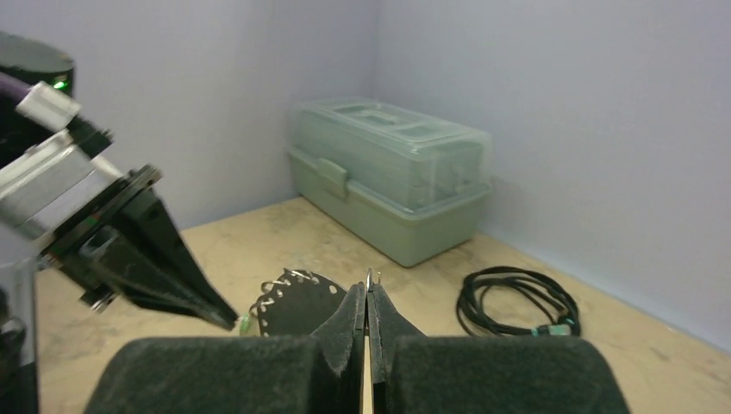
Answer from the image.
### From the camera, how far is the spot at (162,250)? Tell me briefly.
About 0.249 m from the camera.

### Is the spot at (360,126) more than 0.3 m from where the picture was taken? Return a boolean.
True

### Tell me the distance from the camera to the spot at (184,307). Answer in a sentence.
I'd say 0.280 m.

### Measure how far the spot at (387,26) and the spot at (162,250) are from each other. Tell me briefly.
Best guess: 0.789 m.

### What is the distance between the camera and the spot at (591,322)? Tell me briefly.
Looks like 0.541 m.

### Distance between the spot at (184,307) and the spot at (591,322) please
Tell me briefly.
Around 0.537 m.

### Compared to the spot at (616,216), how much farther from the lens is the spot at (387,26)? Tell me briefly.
Close to 0.280 m.

